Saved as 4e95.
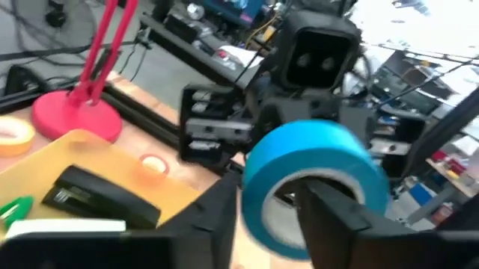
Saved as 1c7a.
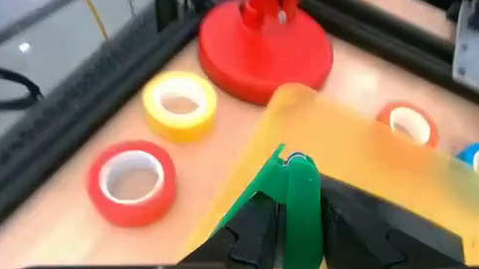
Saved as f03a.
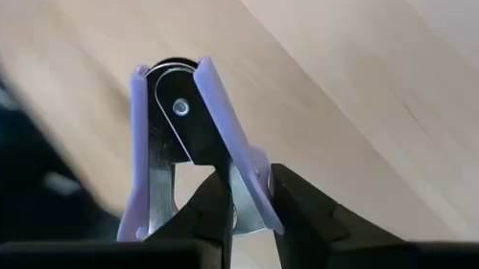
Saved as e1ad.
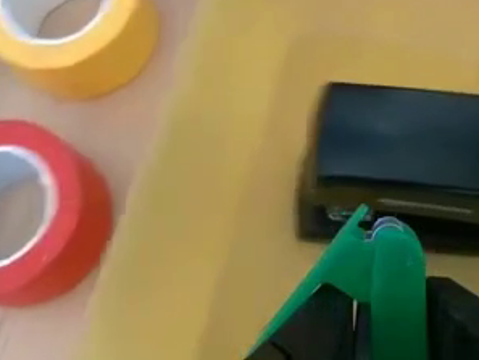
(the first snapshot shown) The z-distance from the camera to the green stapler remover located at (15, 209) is 28.4 centimeters.
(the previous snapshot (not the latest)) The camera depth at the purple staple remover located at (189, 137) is 8.9 centimeters.
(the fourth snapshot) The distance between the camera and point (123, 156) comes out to 20.5 centimeters.
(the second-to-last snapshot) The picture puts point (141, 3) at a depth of 16.9 centimeters.
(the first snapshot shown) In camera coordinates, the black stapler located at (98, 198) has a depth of 32.2 centimeters.
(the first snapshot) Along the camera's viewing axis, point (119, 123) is 49.9 centimeters out.
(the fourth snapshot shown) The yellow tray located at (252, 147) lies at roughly 18.2 centimeters from the camera.
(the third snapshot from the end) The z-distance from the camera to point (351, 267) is 7.2 centimeters.
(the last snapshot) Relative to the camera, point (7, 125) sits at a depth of 19.0 centimeters.
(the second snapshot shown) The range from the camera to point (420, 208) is 27.7 centimeters.
